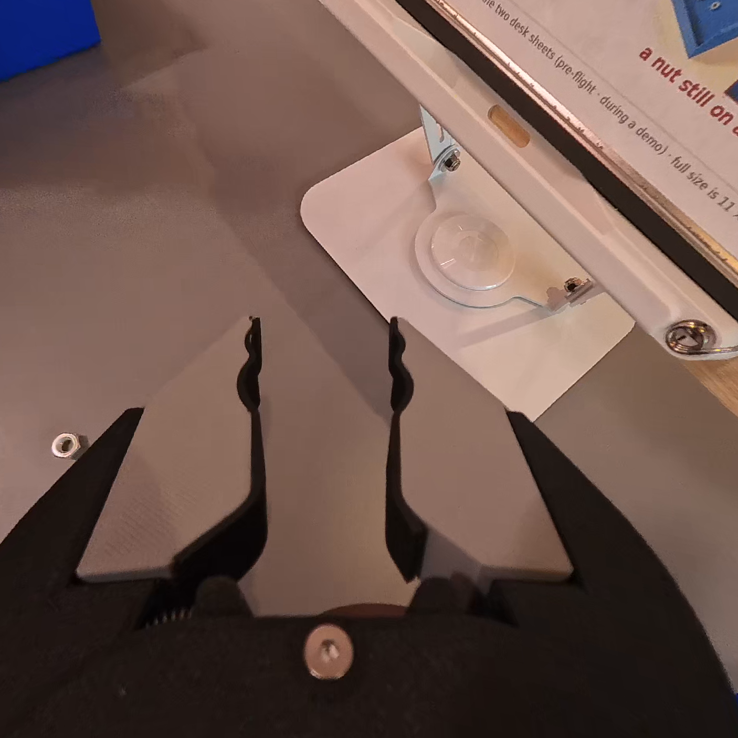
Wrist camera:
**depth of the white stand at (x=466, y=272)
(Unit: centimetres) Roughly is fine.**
31 centimetres

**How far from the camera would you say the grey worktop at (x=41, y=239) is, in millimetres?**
258 millimetres

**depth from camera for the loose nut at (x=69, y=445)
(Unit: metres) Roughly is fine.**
0.23 metres

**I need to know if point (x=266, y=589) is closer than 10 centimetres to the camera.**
Nope

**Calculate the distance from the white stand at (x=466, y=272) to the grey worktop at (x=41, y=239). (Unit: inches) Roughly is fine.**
11 inches

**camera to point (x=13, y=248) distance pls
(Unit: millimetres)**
253 millimetres

